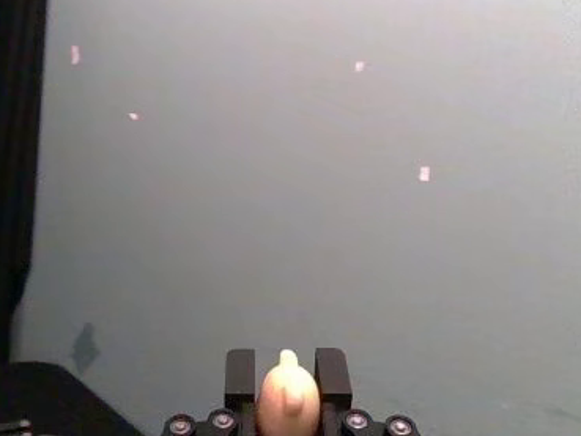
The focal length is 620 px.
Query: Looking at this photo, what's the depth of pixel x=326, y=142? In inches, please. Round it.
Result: Close to 22 inches.
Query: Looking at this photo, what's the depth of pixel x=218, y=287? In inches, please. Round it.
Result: Close to 26 inches.
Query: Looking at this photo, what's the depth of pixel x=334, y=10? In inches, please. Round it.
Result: Close to 22 inches.
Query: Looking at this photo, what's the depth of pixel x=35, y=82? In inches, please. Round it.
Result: Close to 37 inches.
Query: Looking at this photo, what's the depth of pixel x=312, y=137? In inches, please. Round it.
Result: Close to 22 inches.
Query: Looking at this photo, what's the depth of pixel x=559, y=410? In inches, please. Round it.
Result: Close to 17 inches.
